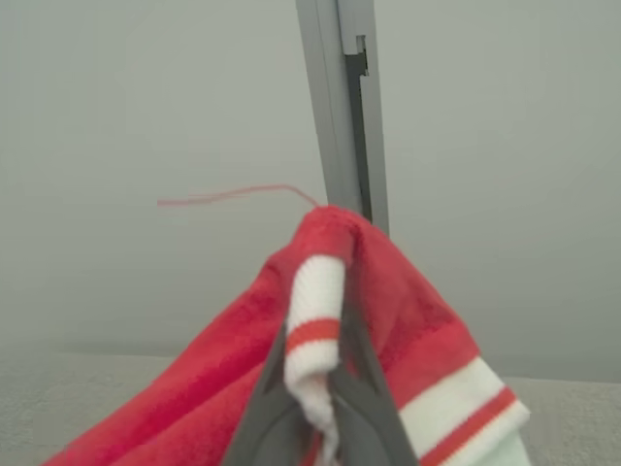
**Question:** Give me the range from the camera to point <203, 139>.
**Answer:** It's roughly 551 millimetres from the lens.

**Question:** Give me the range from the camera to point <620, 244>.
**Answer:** It's roughly 475 millimetres from the lens.

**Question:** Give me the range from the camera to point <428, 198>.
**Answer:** It's roughly 512 millimetres from the lens.

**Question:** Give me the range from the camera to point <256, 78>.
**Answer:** It's roughly 501 millimetres from the lens.

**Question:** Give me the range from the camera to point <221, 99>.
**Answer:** It's roughly 523 millimetres from the lens.

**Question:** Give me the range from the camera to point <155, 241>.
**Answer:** It's roughly 646 millimetres from the lens.

